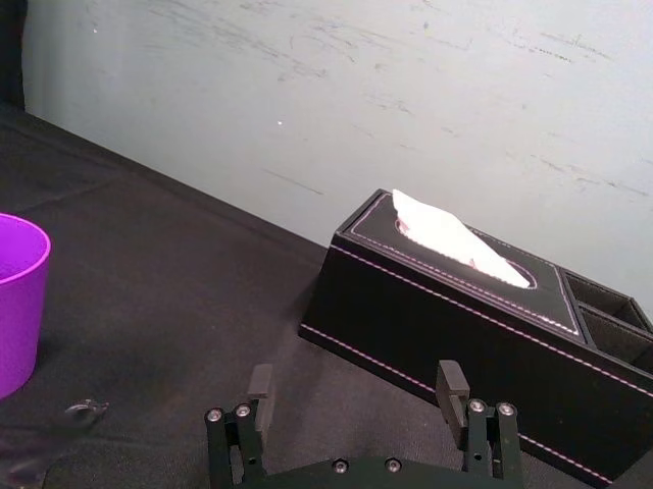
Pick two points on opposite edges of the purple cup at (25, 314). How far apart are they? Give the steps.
Real span ~ 8.7 cm
Edges: (25, 220), (25, 383)
Apparent span = 383 - 220 = 163 px
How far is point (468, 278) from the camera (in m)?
0.270
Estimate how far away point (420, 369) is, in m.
0.285
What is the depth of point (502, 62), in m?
0.541
